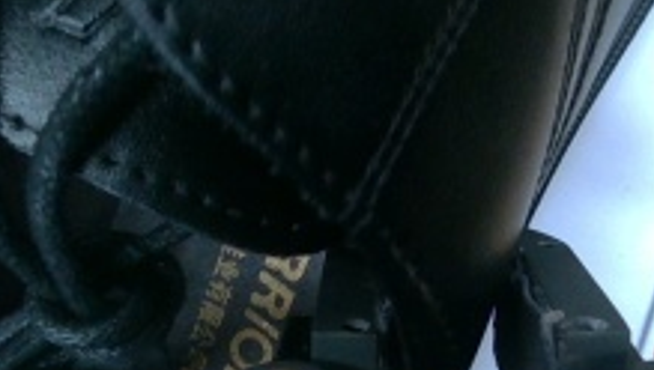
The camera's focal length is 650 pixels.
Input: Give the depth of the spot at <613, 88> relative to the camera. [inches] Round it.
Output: I'd estimate 6 in.
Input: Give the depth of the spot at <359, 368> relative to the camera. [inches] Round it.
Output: I'd estimate 3 in.
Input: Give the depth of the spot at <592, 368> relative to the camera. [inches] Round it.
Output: I'd estimate 3 in.
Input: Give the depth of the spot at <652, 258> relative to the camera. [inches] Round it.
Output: I'd estimate 6 in.
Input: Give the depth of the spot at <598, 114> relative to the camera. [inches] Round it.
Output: I'd estimate 6 in.
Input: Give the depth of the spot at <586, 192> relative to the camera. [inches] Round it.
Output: I'd estimate 6 in.
